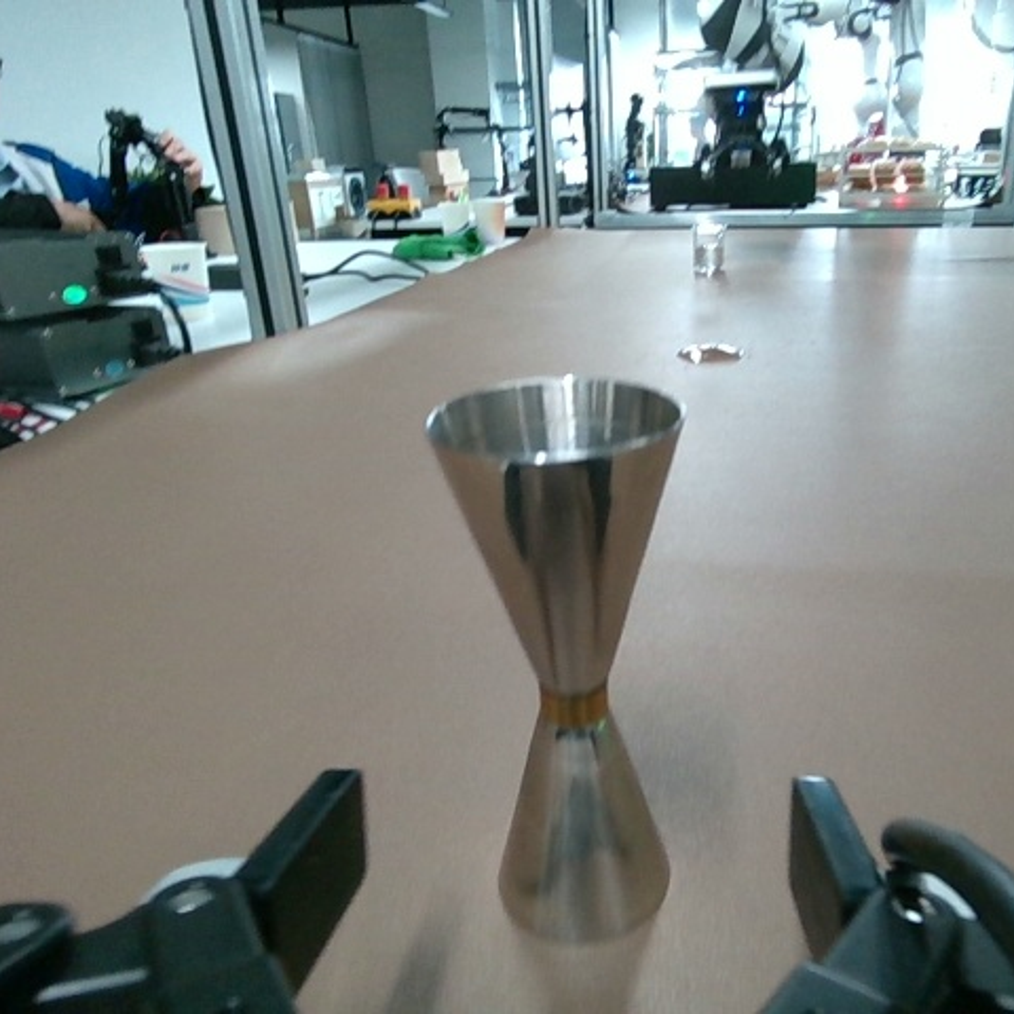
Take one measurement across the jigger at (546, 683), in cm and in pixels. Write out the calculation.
Actual span ≈ 12.4 cm
Edges: (539, 931), (556, 378)
Apparent span = √((556 - 539)² + (931 - 378)²) = 553 px
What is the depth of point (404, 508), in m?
0.413
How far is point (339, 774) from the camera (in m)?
0.149
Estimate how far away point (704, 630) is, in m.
0.302
